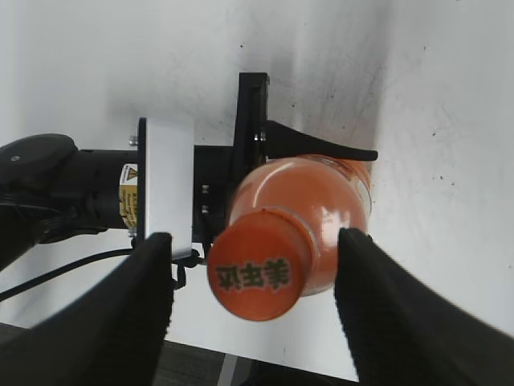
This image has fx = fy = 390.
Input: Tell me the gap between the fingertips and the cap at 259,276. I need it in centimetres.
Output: 1.1 centimetres
